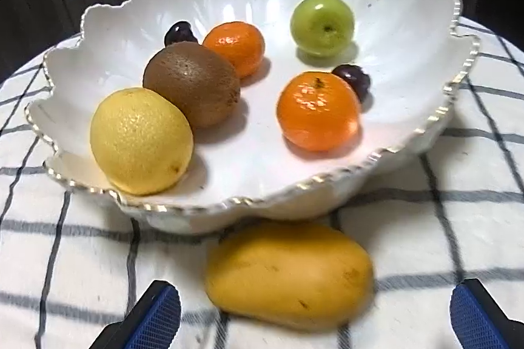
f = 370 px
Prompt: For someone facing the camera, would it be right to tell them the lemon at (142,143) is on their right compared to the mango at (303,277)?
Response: yes

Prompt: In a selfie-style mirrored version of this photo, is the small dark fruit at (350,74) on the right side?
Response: no

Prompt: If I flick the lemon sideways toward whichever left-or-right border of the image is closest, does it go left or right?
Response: left

